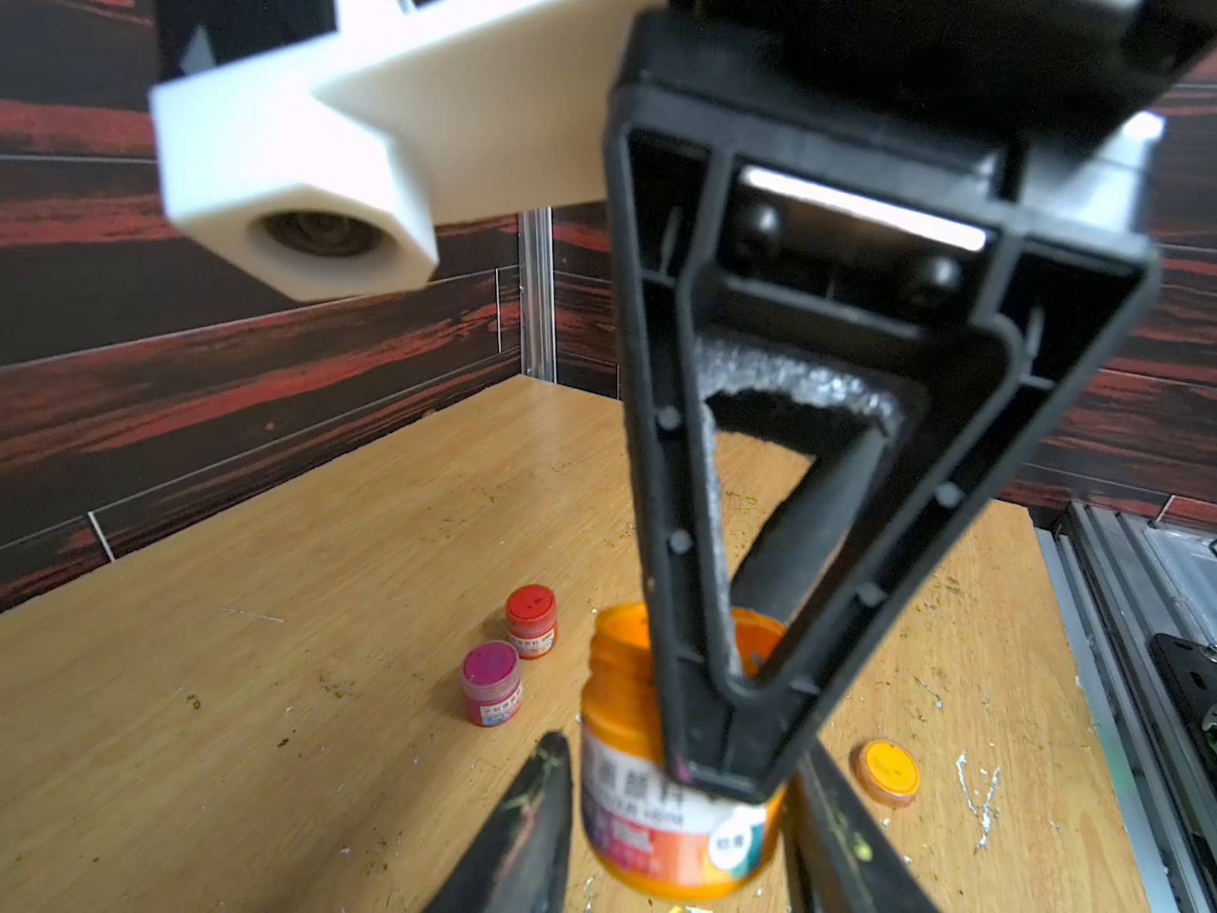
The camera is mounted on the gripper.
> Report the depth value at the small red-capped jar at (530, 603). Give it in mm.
340 millimetres
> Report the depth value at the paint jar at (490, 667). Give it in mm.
295 millimetres
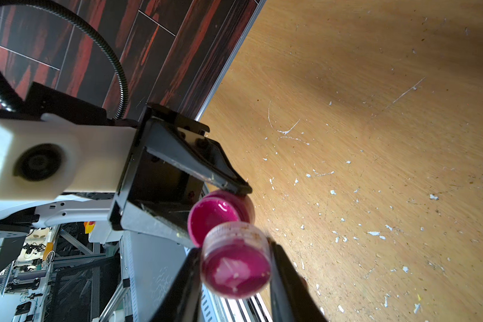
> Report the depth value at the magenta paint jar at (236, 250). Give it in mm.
79 millimetres
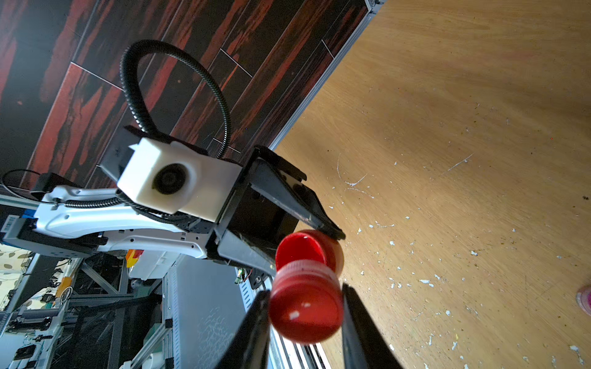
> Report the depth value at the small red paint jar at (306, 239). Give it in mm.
119 millimetres
